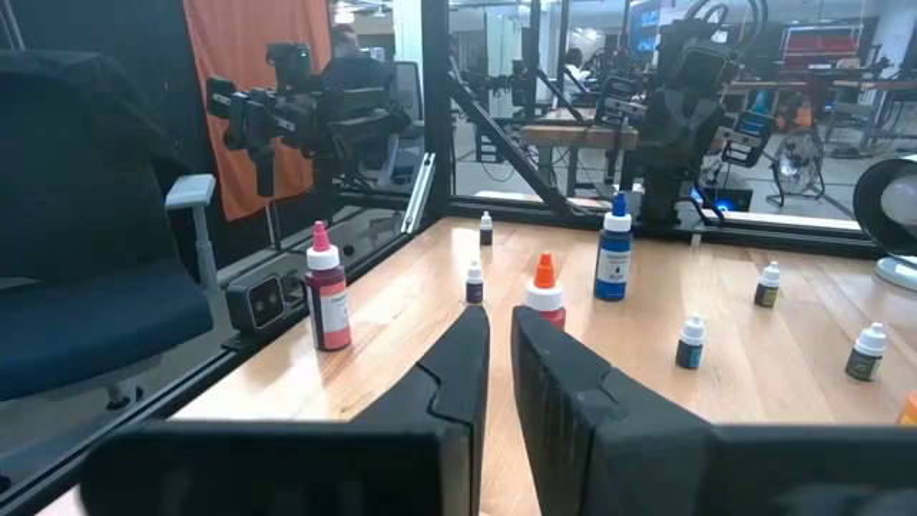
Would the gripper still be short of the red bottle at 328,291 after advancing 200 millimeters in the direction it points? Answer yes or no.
yes
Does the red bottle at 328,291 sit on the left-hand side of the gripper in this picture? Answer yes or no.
yes
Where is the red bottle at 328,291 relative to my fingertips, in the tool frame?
124 millimeters left; 118 millimeters down; 274 millimeters forward
